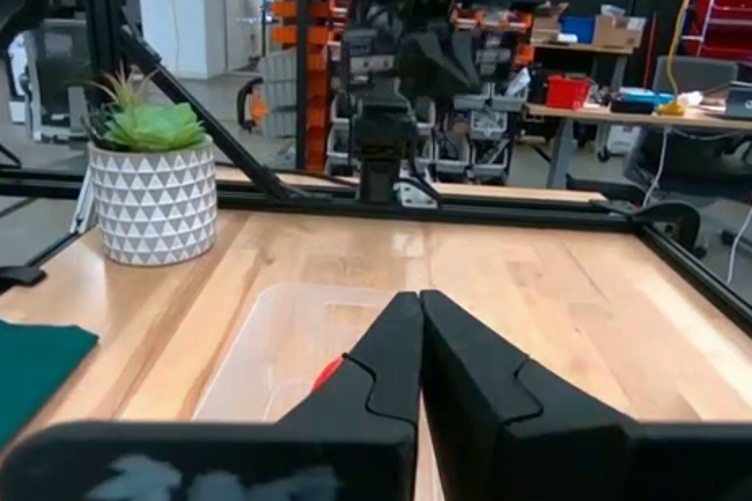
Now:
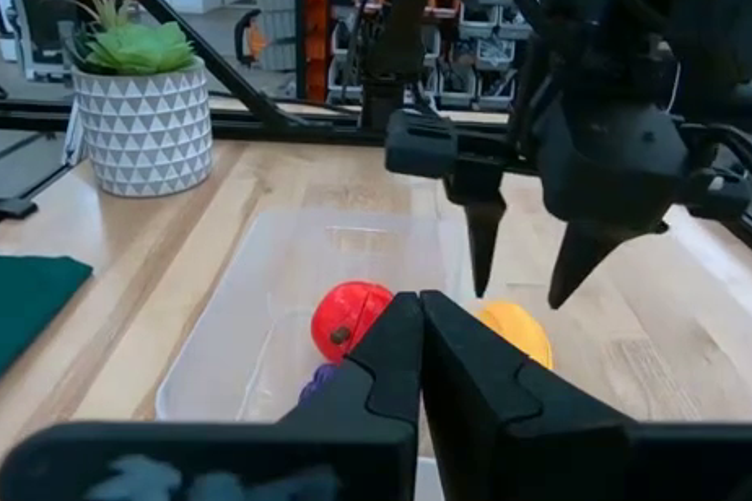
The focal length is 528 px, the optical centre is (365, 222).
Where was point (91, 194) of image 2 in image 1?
[98, 262]
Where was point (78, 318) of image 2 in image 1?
[83, 387]
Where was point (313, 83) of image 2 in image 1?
[312, 149]
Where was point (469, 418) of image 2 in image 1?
on the gripper
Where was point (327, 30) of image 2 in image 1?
[327, 99]
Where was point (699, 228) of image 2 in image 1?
[683, 302]
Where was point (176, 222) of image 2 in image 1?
[180, 291]
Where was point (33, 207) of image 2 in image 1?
[42, 275]
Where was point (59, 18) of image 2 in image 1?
[69, 84]
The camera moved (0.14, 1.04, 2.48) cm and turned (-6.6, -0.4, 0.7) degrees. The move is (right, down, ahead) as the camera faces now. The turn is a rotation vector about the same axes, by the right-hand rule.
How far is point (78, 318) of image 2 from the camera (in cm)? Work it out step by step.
In image 1: (83, 387)
Lens distortion: small
Without the rotation = (83, 387) rotated by (6.6, 0.4, -0.7) degrees = (97, 325)
Disparity in x = 97 − 78 = 19 px
Pixels from centre = 97 − 365 = -268 px
Depth = (focal length × move right − pixels from centre × move ahead) ÷ disparity = (528 × 0.14 − (-268) × 2.48) ÷ 19 = (73.92 − (-664.64)) ÷ 19 = 738.56 ÷ 19 = 38.9 cm
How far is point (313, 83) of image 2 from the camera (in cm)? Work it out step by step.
In image 1: (312, 149)
Lens distortion: small
Without the rotation = (312, 149) rotated by (6.6, 0.4, -0.7) degrees = (313, 86)
Disparity in y = 86 − 83 = 3 px, too small to triangulate
Estimated depth ≈ 271.9 cm
